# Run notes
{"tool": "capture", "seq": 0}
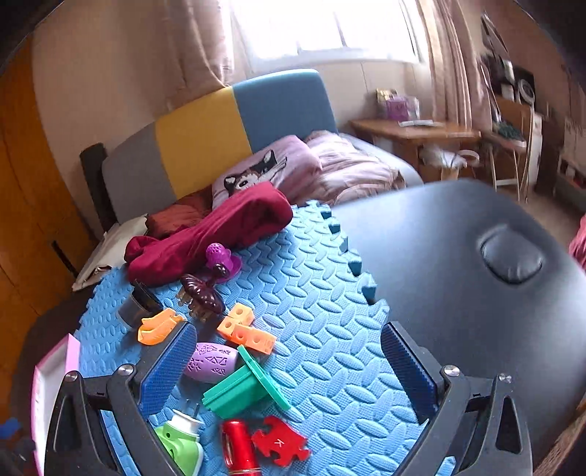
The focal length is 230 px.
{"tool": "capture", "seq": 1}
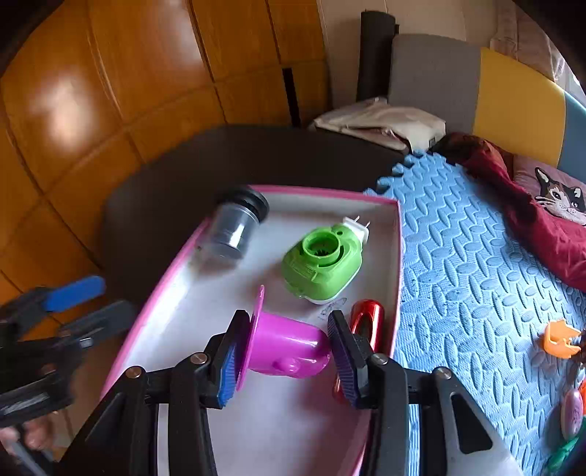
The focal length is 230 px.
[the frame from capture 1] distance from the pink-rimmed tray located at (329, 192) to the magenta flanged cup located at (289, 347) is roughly 6.7 in
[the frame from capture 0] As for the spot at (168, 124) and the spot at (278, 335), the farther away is the spot at (168, 124).
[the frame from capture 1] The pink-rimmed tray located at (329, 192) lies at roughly 8.8 in from the camera.
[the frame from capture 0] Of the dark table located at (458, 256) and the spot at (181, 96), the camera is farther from the spot at (181, 96).
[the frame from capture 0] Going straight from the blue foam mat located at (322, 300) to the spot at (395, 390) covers 5.0 in.
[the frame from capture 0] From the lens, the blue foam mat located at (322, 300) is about 9.7 in away.
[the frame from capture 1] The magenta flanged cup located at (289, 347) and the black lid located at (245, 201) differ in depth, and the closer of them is the magenta flanged cup.
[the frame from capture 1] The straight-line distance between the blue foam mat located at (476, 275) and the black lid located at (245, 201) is 9.4 in.
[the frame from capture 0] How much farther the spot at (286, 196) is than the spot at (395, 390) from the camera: 15.7 in.
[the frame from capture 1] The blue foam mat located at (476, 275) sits 6.4 in from the camera.
